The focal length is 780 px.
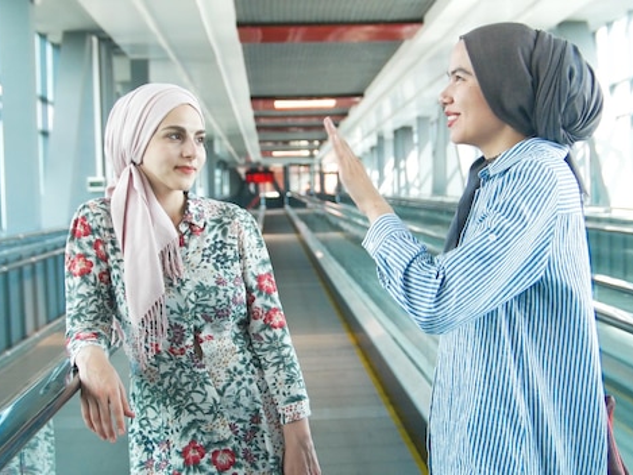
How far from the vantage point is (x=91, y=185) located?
15034mm

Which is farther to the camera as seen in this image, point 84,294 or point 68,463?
point 68,463

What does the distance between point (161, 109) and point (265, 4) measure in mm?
12941

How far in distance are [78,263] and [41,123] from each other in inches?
740

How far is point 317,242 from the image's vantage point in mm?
17844

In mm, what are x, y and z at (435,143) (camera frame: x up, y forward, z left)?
(3632, 30371, -4599)

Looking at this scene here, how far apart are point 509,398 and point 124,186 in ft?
3.61

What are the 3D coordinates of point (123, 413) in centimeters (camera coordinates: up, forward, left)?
(-42, 188, 46)

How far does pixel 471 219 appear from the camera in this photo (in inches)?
64.9

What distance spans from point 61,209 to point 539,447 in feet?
47.7

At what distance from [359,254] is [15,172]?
6211 mm

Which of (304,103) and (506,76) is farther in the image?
(304,103)

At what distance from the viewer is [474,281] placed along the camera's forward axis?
57.6 inches

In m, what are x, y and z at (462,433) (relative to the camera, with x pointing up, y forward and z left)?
(-0.41, 1.63, -0.30)

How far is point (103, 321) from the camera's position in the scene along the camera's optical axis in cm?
203

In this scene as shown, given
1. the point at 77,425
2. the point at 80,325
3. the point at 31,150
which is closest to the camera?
the point at 80,325

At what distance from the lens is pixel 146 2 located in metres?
12.7

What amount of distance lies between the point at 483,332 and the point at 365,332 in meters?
6.18

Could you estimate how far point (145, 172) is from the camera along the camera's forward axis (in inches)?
85.4

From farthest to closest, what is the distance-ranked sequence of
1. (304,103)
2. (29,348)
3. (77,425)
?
1. (304,103)
2. (29,348)
3. (77,425)

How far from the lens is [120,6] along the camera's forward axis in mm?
12639

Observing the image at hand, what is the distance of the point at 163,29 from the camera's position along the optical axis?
48.5 feet

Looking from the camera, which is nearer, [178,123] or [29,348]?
[178,123]
